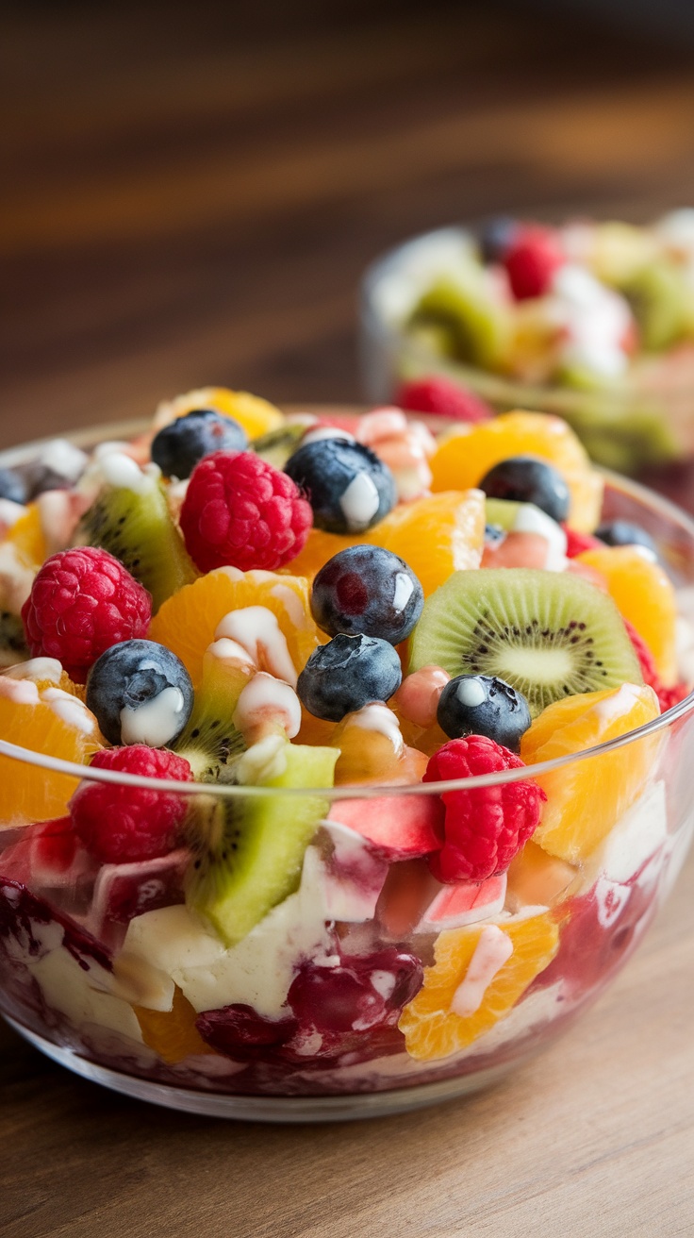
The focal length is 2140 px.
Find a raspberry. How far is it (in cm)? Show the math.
Location: (482, 811)
Endpoints: (479, 880), (483, 735)
Span in the image = √((483 - 479)² + (880 - 735)²) = 145 px
Real span ≈ 2.4 cm
Depth = focal length · real span / span in the image = 2140 · 2.4 / 145 = 35.4 cm
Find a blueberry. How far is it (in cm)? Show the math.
Location: (343, 484)
Endpoints: (296, 451), (386, 515)
Span in the image = √((386 - 296)² + (515 - 451)²) = 110 px
Real span ≈ 2.2 cm
Depth = focal length · real span / span in the image = 2140 · 2.2 / 110 = 42.8 cm
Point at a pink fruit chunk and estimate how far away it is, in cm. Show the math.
Location: (395, 824)
Endpoints: (329, 812), (442, 831)
Span in the image = √((442 - 329)² + (831 - 812)²) = 115 px
Real span ≈ 1.9 cm
Depth = focal length · real span / span in the image = 2140 · 1.9 / 115 = 35.4 cm
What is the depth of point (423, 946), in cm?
36.4
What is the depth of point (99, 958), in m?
0.368
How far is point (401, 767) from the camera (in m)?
0.372
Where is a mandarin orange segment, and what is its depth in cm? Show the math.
Location: (591, 775)
Endpoints: (558, 856), (622, 683)
Span in the image = √((622 - 558)² + (856 - 683)²) = 184 px
Real span ≈ 3.2 cm
Depth = focal length · real span / span in the image = 2140 · 3.2 / 184 = 37.2 cm
